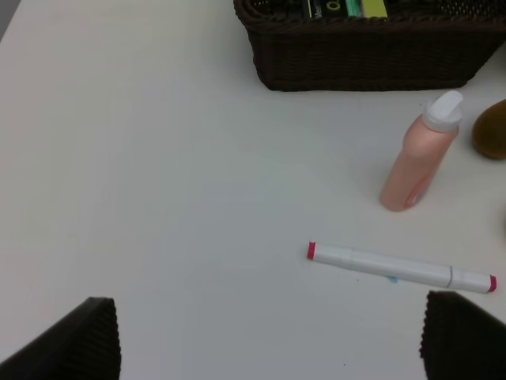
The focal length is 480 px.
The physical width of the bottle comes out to 1.5 inches.
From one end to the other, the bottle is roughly 4.9 inches.
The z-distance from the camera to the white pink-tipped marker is 16.4 inches.
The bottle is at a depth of 15.2 inches.
